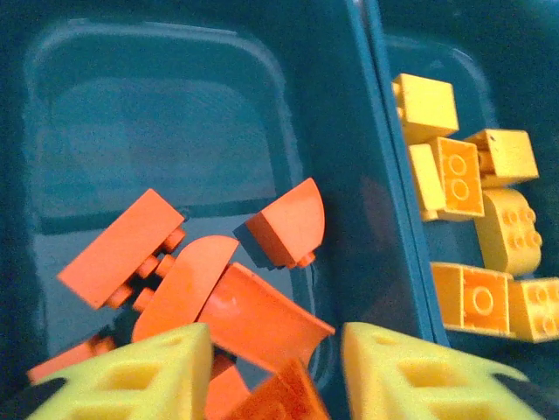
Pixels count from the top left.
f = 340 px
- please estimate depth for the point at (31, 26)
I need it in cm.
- Looking through the camera, the point at (31, 26) is about 15.5 cm away.
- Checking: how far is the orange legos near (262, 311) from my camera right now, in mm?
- The orange legos near (262, 311) sits 148 mm from the camera.
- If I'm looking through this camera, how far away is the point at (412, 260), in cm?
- The distance between the lens and the point at (412, 260) is 13.7 cm.
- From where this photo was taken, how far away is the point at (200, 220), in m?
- The point at (200, 220) lies at roughly 0.177 m from the camera.
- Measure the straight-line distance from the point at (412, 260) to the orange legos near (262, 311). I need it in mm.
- The distance from the point at (412, 260) to the orange legos near (262, 311) is 66 mm.
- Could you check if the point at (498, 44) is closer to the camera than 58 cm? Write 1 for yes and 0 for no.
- 1
